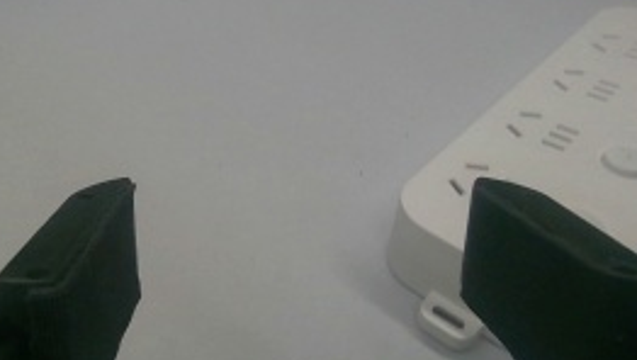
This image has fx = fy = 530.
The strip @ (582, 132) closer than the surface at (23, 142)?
Yes
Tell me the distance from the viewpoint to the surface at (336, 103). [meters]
Close to 0.277 meters.
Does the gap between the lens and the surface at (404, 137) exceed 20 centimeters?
Yes
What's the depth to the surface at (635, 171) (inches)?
Close to 7.5 inches.
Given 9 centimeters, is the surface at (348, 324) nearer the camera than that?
No
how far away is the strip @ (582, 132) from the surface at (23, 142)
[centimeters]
24.6 centimeters
